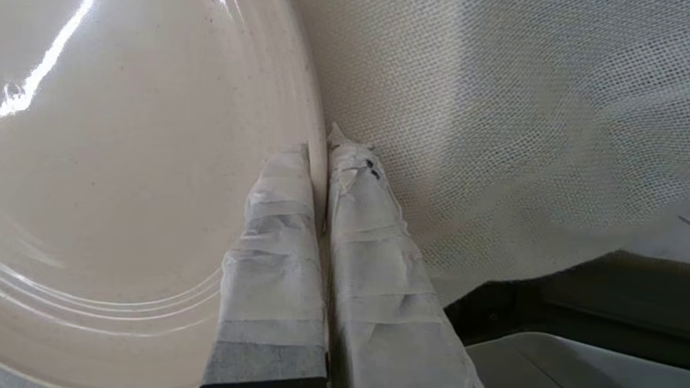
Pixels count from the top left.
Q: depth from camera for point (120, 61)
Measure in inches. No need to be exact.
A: 6 inches
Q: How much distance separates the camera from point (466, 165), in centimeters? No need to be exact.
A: 12 centimeters
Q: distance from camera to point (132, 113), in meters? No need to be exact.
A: 0.16 meters
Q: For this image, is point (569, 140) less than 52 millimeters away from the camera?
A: no
